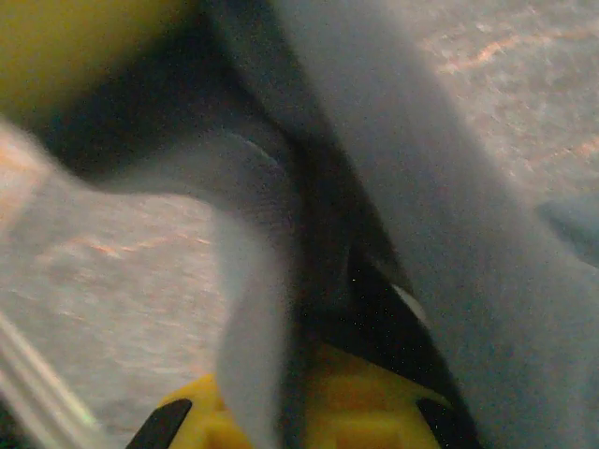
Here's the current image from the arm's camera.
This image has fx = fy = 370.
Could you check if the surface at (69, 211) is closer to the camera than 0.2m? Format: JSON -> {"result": false}
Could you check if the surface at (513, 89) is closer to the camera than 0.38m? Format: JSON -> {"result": true}
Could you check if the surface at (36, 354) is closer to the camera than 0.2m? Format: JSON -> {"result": false}
